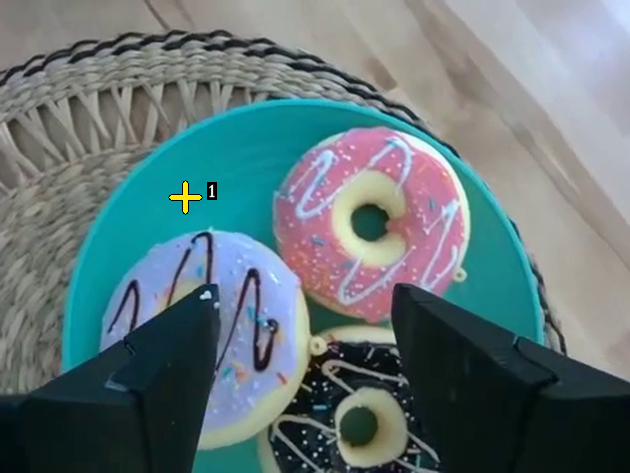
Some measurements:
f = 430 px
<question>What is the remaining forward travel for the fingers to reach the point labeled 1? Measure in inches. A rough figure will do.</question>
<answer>3 in</answer>
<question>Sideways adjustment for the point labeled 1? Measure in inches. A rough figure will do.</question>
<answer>Left: 2 in</answer>
